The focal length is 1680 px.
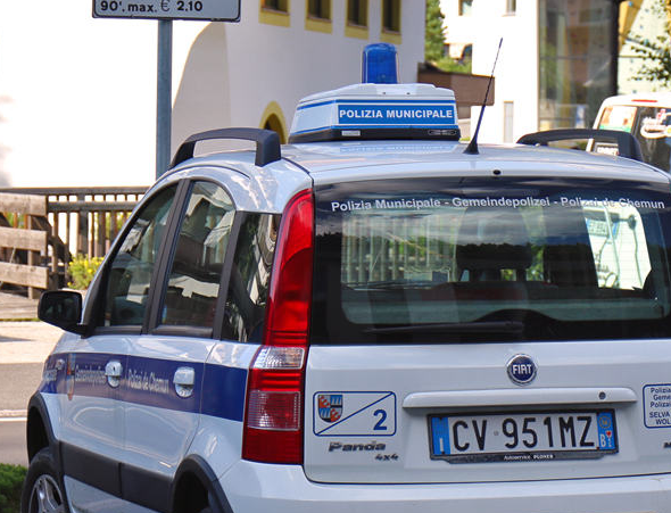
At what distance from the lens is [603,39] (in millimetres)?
48468

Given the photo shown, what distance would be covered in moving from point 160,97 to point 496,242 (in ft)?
12.0

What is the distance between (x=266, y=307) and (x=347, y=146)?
971mm

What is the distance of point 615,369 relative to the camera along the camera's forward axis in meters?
4.73

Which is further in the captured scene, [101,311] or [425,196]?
[101,311]

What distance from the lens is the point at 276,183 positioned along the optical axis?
4935 millimetres

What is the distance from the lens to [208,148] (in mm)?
25801

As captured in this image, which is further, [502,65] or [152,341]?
[502,65]

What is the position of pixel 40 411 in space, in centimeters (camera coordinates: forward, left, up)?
(662, 115, -61)

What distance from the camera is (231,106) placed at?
1013 inches

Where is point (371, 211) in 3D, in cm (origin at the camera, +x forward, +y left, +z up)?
(478, -10, 13)

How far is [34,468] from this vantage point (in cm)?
666

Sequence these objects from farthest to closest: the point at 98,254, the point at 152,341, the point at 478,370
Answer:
1. the point at 98,254
2. the point at 152,341
3. the point at 478,370

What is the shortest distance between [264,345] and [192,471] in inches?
19.7

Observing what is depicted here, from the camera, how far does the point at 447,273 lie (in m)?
4.78

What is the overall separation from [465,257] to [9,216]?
56.6ft

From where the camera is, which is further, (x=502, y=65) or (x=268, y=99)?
(x=502, y=65)

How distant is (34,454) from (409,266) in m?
2.67

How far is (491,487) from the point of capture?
4616 millimetres

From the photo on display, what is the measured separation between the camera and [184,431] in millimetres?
5075

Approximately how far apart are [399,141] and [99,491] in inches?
63.2

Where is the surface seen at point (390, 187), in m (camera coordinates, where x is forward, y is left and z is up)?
(4.81, -0.16, 0.20)

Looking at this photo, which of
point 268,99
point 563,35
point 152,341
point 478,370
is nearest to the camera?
point 478,370
